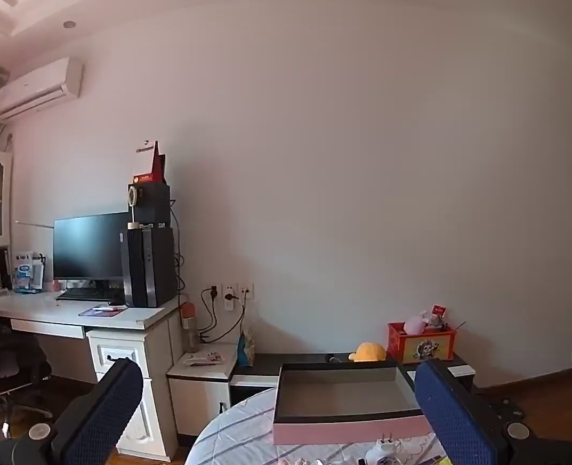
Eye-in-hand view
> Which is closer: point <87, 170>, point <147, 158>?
Point <147, 158>
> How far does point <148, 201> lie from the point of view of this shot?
1.47m
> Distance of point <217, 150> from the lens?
1.74m
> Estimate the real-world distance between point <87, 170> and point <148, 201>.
0.72m
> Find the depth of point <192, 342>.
1.61m
